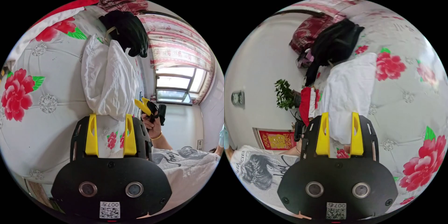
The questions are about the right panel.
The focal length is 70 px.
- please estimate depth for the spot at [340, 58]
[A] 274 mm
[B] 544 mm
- A
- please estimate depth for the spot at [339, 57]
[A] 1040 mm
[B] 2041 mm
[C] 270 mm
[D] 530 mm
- C
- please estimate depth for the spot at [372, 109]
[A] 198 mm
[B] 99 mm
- A
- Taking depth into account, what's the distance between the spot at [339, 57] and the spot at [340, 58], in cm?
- 0.4 cm
